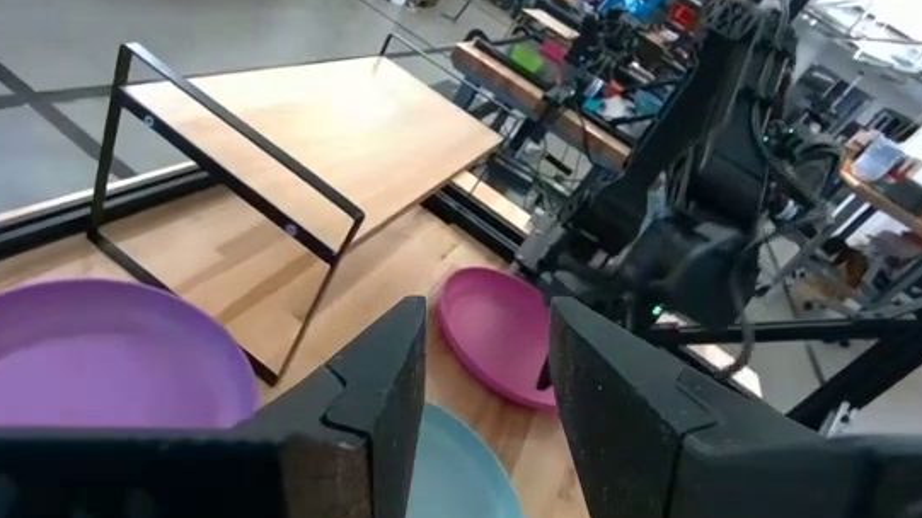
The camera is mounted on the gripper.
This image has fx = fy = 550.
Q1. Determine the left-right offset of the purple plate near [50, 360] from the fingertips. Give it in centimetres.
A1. 26.8 centimetres to the left to line up with the purple plate near [50, 360].

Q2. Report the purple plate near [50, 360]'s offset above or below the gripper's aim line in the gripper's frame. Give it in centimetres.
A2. For the arm to point straight at the purple plate near [50, 360], its up/down shift in the gripper frame is 14.8 centimetres down.

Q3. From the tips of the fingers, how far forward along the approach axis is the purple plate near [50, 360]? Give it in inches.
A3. The purple plate near [50, 360]: 8.1 inches.

